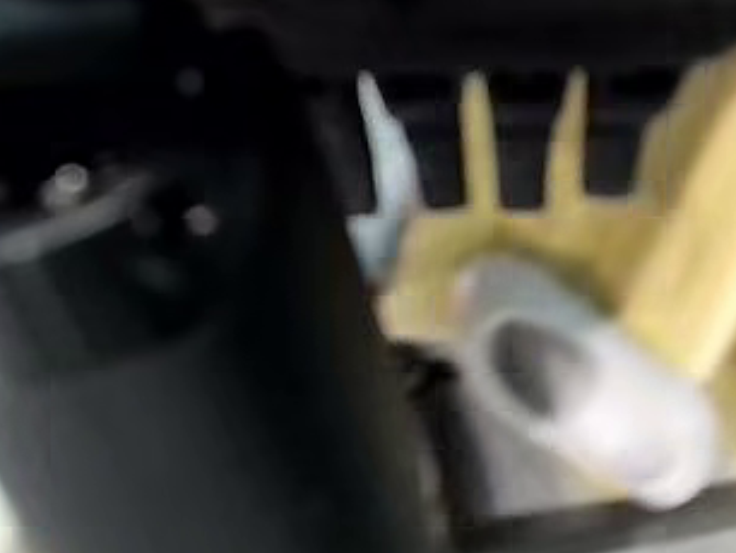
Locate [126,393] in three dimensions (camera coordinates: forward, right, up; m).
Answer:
(0.067, -0.019, -0.009)

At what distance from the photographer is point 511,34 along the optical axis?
62 millimetres

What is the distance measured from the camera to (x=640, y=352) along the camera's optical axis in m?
0.389

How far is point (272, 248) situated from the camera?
0.068 metres

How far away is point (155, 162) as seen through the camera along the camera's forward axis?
0.214 ft

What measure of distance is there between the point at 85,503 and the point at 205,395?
0.016 m

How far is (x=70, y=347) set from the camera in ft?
0.209

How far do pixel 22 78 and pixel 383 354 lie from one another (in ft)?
0.145

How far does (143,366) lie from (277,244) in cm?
1.5

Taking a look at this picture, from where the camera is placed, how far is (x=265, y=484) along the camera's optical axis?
7.5 centimetres

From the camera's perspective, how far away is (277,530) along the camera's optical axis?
0.078 m

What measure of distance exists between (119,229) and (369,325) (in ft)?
0.098

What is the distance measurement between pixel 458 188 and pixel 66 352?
96 millimetres

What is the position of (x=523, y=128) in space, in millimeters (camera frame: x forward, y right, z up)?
(122, 27, 26)

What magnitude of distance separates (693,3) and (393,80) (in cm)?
5.6

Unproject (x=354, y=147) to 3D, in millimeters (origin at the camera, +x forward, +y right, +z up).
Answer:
(123, -2, 22)

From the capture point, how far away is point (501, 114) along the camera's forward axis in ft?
0.396

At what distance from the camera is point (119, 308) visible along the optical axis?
0.206 feet
